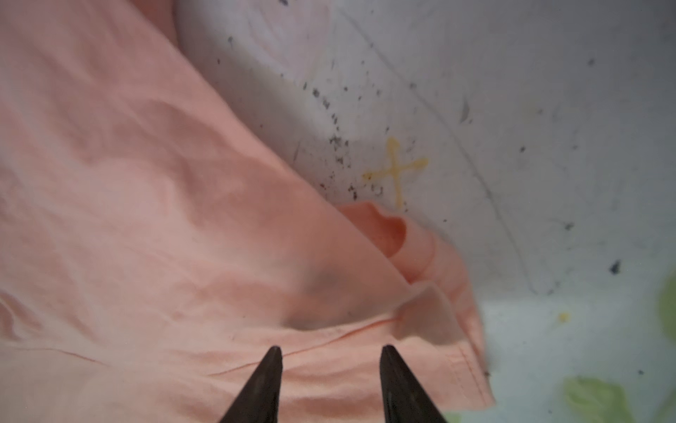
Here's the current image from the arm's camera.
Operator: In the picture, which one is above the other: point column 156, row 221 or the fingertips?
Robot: point column 156, row 221
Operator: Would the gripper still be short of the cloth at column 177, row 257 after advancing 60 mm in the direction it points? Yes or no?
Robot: no
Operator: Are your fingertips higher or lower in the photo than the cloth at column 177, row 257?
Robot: lower
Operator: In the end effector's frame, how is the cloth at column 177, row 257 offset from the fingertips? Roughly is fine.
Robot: 7 cm to the left / 3 cm up / 3 cm forward
